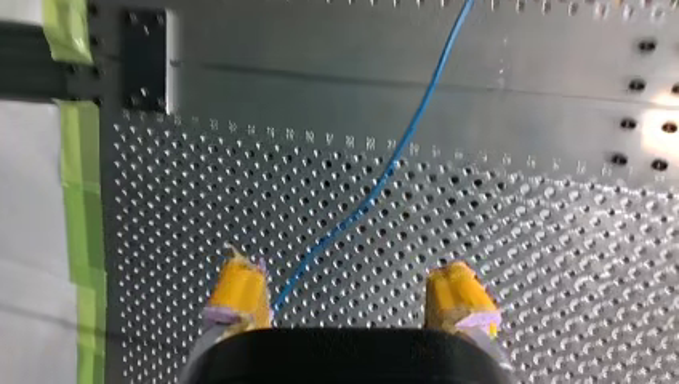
Q: Could you estimate how far point (160, 84) is from the camera, in metres? A rough figure will do. Just the number.
A: 0.48
Q: Could you estimate how far point (282, 269) is from the camera, in metres? A rough figure will do. Just the number.
A: 0.50
Q: Could you estimate how far point (160, 106) is from the camera, in metres? A rough figure will do. Just the number.
A: 0.48
Q: Could you estimate how far point (237, 69) is from the camera, in metres? A rough figure will do. Just the number.
A: 0.46
Q: Could you estimate how far point (36, 119) is from the camera, in metres? A rough figure will do. Just the number.
A: 0.53
Q: Could you estimate how far point (88, 236) is from the camera, in metres? A rough figure will do. Just the number.
A: 0.55
